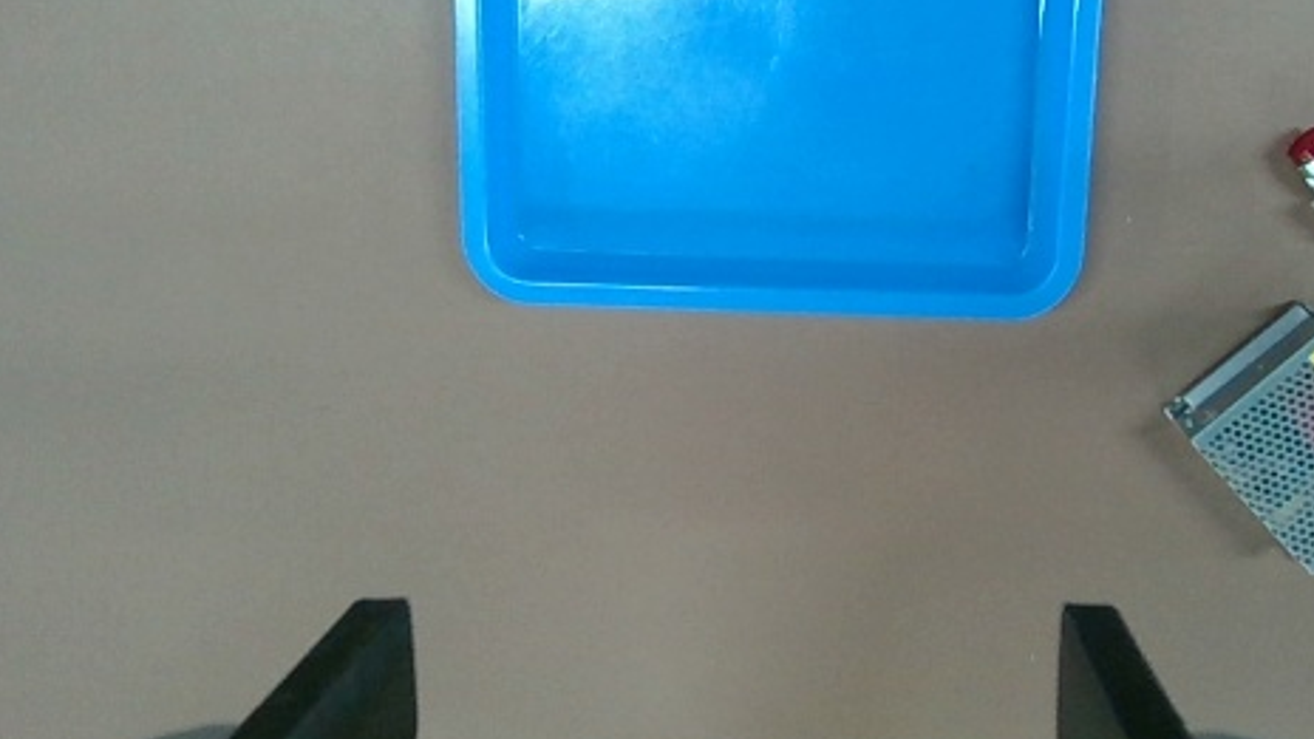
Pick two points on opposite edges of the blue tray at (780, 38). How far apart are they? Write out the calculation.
Actual size: about 33.3 cm
Edge pixels: (458, 48), (1095, 62)
Size in the image = sqrt((1095 - 458)^2 + (62 - 48)^2) = 637 px
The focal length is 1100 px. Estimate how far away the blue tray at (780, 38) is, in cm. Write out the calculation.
Distance = focal length * actual size / size in the image = 1100 * 33.3 / 637 = 57.5 cm
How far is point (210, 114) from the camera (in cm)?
60.9
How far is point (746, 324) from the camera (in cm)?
62.6
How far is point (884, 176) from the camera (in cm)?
60.8
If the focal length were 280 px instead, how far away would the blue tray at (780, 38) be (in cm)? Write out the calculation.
Distance = focal length * actual size / size in the image = 280 * 33.3 / 637 = 14.6 cm
